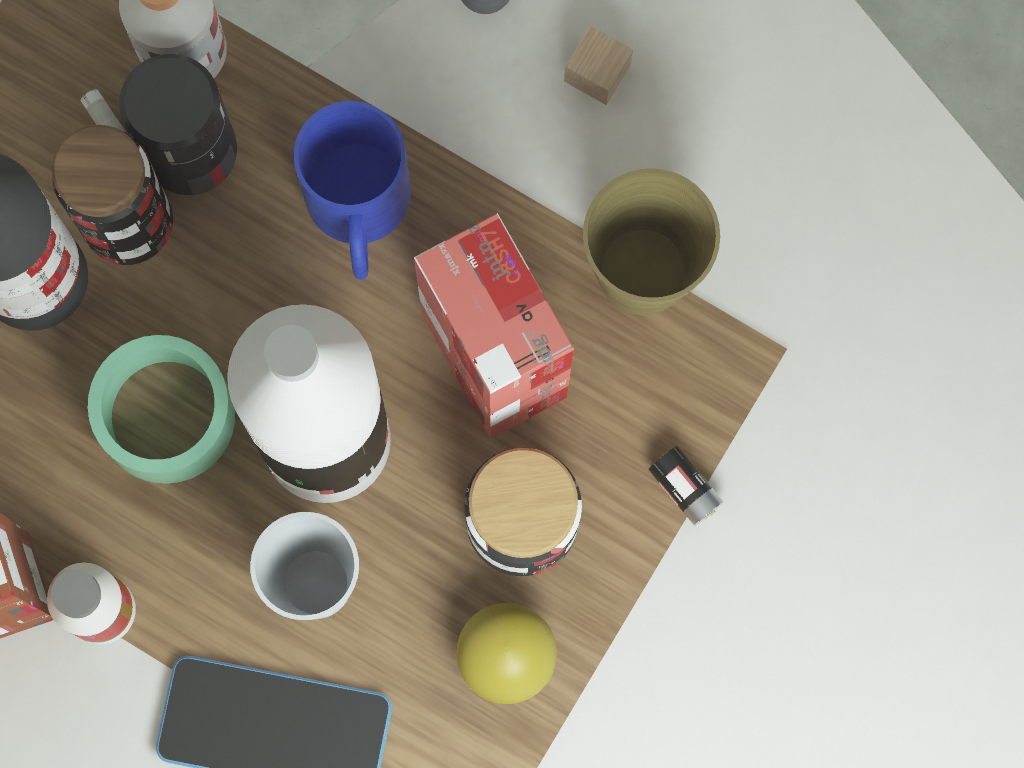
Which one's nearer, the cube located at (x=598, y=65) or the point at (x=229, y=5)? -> cube located at (x=598, y=65)
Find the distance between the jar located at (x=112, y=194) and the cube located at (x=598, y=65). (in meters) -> 0.36
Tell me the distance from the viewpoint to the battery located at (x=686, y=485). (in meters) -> 1.74
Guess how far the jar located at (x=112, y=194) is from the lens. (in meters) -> 1.65
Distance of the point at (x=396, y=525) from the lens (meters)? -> 1.76
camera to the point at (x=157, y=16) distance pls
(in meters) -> 1.70
